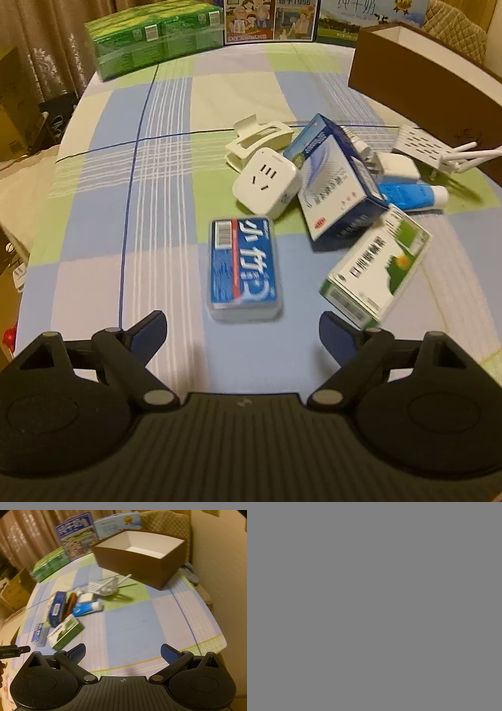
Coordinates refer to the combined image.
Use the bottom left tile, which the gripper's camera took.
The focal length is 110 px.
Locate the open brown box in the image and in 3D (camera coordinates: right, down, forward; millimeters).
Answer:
[139,568], at (54, -155, 347)

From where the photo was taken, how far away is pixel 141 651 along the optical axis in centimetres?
25.7

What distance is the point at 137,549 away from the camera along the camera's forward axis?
0.551m

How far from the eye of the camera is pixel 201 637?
0.236 metres

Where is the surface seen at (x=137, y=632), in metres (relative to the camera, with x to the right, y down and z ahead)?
(0.039, 0.039, 0.285)

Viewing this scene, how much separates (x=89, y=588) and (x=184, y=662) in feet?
1.204

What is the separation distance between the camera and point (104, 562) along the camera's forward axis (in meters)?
0.461

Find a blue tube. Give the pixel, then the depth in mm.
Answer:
(88, 608), 343 mm

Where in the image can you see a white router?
(106, 585)

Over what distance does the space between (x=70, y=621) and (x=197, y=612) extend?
0.364 metres

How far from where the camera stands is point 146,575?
347 millimetres

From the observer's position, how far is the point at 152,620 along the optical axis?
0.972ft

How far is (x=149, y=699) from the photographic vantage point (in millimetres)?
41

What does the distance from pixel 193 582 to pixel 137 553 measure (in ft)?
2.059

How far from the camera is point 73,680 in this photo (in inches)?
2.05

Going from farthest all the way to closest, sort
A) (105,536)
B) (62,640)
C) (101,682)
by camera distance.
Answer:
1. (105,536)
2. (62,640)
3. (101,682)

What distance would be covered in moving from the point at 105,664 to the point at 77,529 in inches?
27.47

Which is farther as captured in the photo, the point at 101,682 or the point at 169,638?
the point at 169,638

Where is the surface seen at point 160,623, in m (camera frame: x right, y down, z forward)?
(0.099, 0.016, 0.287)

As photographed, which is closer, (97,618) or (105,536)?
(97,618)
